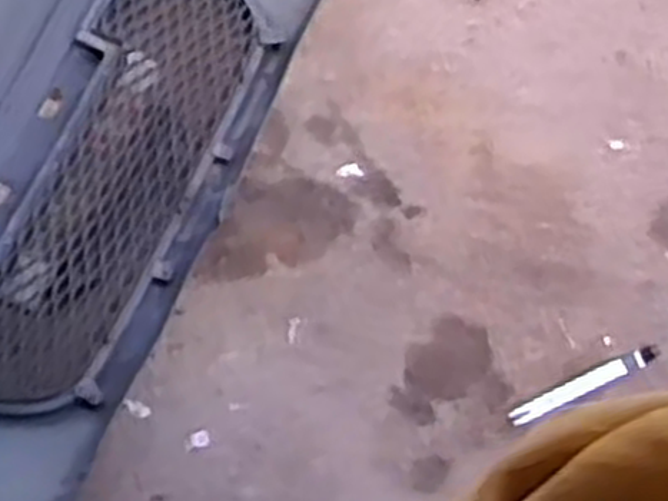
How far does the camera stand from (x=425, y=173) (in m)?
1.759

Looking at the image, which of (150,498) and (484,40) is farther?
(484,40)

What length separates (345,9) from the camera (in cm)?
187.2

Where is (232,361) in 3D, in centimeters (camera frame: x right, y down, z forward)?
(-15.0, 16.6, 164.4)

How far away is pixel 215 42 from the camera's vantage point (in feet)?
6.002

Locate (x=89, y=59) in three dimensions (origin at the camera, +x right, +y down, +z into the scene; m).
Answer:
(-0.391, -0.306, 1.819)

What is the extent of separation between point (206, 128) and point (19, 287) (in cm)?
38.2

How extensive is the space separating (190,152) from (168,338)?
31.1 cm

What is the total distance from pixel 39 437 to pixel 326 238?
516 millimetres

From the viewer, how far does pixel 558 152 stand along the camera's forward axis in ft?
5.777

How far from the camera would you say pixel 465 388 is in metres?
1.622

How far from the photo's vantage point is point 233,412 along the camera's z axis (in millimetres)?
1615

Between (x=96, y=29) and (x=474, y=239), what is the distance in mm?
701

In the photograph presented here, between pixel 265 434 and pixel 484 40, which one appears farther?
pixel 484 40

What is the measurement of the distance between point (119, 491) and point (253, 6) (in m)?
0.814

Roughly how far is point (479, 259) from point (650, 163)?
326 mm

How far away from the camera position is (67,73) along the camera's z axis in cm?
181.1

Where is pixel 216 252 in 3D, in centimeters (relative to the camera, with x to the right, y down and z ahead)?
(-17.6, 0.4, 168.7)

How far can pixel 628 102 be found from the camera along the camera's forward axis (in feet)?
5.915

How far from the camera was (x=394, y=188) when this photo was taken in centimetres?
174.5

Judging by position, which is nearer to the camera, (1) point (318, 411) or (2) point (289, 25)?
(1) point (318, 411)
